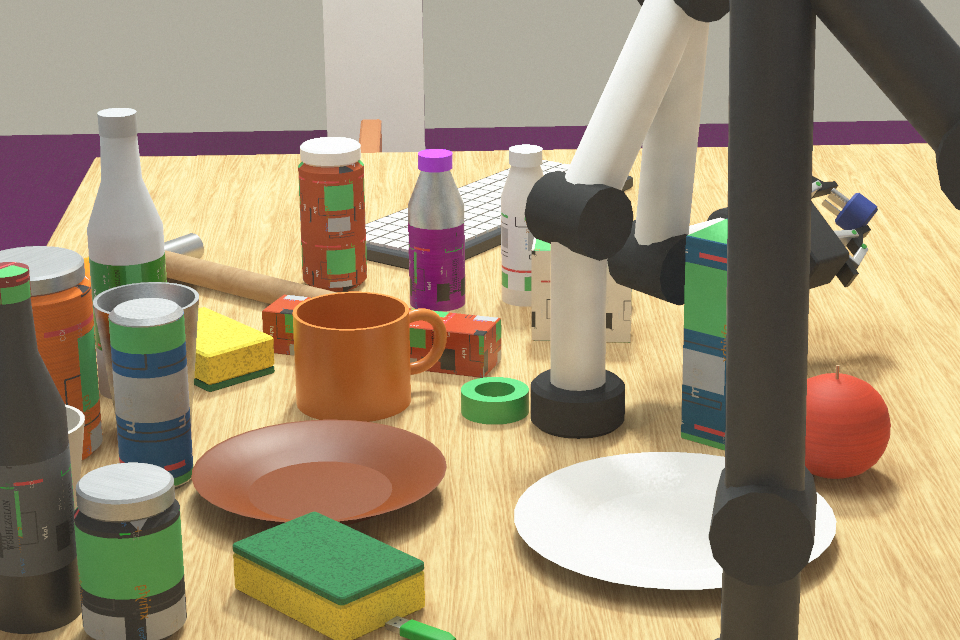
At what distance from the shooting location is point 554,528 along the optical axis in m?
1.411

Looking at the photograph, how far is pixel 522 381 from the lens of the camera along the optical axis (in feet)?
5.571

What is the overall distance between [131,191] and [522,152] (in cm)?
38.0

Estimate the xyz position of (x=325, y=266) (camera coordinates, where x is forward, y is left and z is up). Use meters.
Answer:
(1.902, 0.142, 0.049)

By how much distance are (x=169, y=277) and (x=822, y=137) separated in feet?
14.066

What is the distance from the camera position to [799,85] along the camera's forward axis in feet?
3.466

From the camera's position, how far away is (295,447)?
1.546 metres

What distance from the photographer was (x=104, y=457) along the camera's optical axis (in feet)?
5.115

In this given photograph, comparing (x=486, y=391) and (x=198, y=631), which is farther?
(x=486, y=391)

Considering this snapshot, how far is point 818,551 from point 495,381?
366 millimetres

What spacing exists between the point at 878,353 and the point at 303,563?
0.639 m

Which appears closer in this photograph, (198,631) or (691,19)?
(198,631)

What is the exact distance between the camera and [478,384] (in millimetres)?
1641

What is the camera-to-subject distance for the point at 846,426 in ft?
4.815

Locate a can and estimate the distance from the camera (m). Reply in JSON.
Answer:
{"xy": [152, 385], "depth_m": 1.465}

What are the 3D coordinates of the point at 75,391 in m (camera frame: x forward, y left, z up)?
(1.526, 0.298, -0.053)

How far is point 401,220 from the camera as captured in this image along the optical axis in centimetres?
206.8

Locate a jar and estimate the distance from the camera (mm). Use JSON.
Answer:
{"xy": [129, 553], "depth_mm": 1252}

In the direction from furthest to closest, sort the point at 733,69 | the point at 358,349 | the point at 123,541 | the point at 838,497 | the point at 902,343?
1. the point at 902,343
2. the point at 358,349
3. the point at 838,497
4. the point at 123,541
5. the point at 733,69
